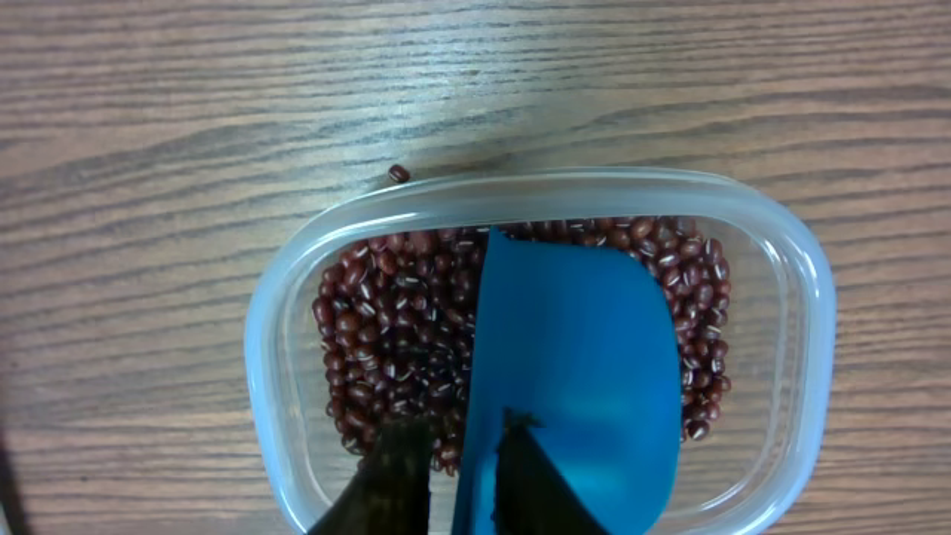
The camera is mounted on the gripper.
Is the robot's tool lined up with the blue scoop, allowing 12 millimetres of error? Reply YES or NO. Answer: NO
